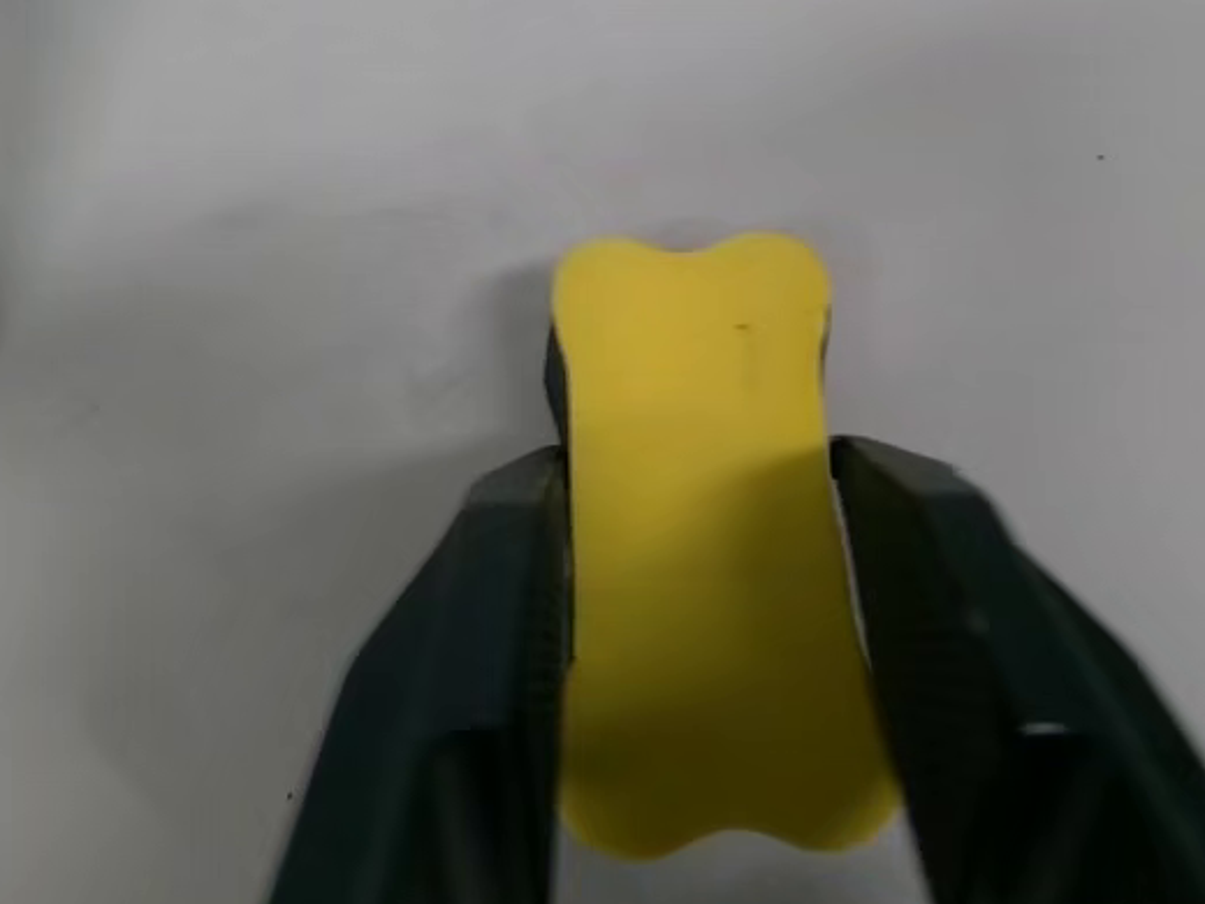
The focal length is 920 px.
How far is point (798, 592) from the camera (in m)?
0.089
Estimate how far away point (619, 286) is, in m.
0.102
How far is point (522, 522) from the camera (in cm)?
7.8
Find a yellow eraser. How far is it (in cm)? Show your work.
Pixel: (712, 538)
Edge pixels: (702, 248), (730, 829)
Size in the image = sqrt((730 - 702)^2 + (829 - 248)^2) = 582 px
True size ≈ 6.0 cm
Depth = focal length * true size / size in the image = 920 * 6.0 / 582 = 9.5 cm
